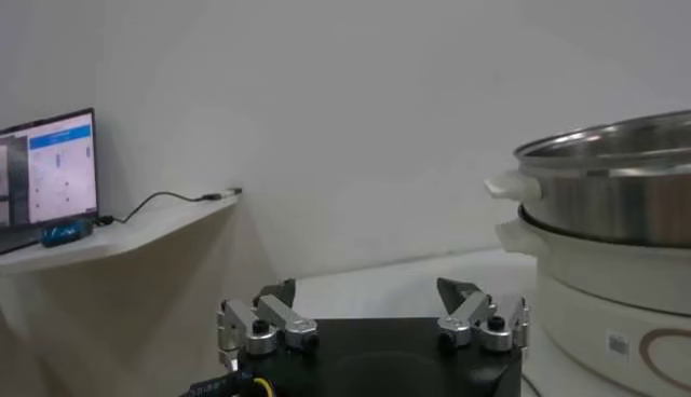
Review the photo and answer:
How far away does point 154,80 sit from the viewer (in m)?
0.747

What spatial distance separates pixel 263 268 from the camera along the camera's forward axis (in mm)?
795

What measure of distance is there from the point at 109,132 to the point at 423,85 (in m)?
0.691

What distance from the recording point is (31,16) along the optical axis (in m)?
0.760

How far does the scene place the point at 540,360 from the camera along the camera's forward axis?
37.8cm

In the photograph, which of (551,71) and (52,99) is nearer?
(551,71)

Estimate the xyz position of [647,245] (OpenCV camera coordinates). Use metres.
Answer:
(0.229, 0.033, 0.269)

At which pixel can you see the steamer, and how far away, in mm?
(614, 183), 277 mm

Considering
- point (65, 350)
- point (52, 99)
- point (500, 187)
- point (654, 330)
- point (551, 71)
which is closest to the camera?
point (654, 330)

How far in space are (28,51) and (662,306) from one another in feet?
3.794

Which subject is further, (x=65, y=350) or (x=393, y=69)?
(x=65, y=350)

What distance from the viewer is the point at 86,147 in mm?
754

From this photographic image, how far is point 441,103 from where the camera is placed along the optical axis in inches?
26.34

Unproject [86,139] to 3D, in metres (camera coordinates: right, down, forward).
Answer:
(-0.565, -0.134, 0.756)

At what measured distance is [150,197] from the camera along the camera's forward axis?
74.6 cm

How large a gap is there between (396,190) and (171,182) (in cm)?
49.9

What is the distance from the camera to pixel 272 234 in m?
0.776

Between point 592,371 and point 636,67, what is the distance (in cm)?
54.2

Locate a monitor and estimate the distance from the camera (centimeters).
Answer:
(48, 162), 77.1 centimeters
